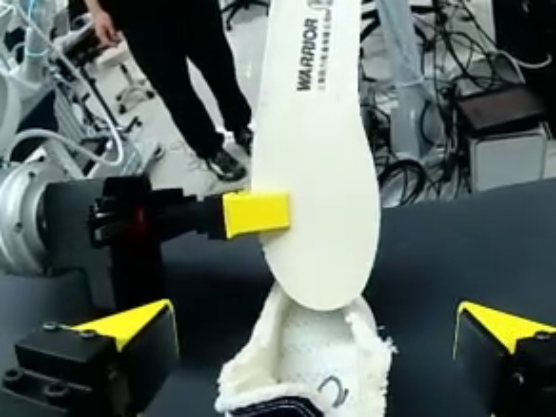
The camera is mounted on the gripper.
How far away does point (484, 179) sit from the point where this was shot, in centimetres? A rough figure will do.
around 107 cm

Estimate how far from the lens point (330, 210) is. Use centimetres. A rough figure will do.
around 24 cm

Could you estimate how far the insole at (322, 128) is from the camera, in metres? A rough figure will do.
around 0.24 m

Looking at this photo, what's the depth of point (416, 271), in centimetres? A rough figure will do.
around 32 cm

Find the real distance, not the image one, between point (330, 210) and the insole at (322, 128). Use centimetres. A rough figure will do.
around 5 cm

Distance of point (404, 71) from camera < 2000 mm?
yes

